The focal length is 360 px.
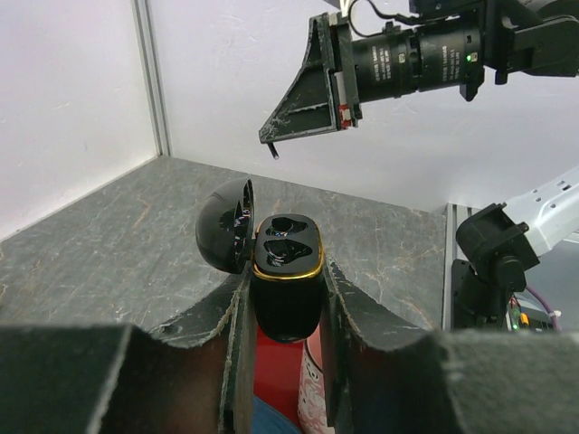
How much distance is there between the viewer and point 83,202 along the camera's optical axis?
0.704 metres

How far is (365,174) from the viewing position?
0.792 metres

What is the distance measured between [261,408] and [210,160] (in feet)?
2.292

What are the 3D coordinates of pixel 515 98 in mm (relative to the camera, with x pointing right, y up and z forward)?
(394, 215, 626)

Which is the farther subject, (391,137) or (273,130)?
(391,137)

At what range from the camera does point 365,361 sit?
53 mm

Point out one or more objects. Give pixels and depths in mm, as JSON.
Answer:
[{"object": "plate", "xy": [277, 376], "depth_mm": 403}]

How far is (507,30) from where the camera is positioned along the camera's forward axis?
0.276 metres

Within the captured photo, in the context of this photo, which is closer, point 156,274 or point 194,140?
point 156,274

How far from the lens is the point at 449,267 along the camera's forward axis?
1.908 feet

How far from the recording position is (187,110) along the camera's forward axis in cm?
87.5

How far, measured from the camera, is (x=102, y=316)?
1.537ft

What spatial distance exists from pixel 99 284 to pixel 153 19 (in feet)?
1.995

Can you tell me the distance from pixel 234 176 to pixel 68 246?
372 millimetres

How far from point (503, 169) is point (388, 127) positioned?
239 millimetres

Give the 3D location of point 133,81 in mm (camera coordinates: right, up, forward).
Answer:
(-375, 318, 817)

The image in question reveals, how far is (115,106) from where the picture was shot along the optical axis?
0.786m

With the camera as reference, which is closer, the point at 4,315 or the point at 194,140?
the point at 4,315
